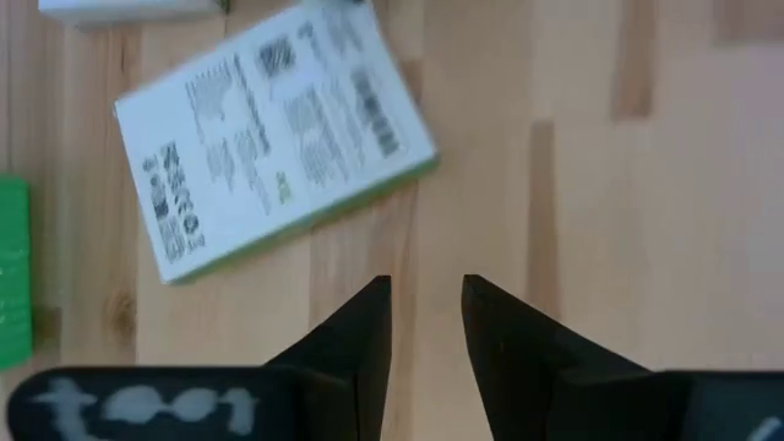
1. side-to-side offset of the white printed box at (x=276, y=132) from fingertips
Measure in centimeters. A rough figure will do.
6 cm left
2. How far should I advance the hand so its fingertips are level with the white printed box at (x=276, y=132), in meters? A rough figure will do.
0.06 m
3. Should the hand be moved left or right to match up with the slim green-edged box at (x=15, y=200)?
left
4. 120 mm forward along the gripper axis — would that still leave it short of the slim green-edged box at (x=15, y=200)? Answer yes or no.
no
